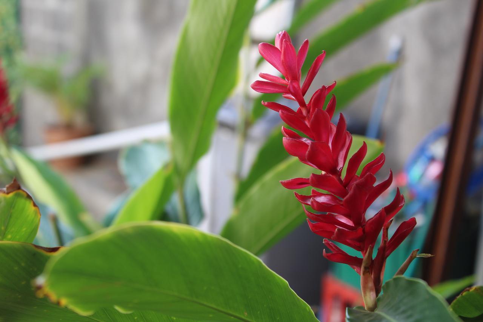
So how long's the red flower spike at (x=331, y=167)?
Roughly 189 millimetres.
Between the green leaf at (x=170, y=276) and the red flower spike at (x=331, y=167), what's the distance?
Straight line: 129 millimetres.
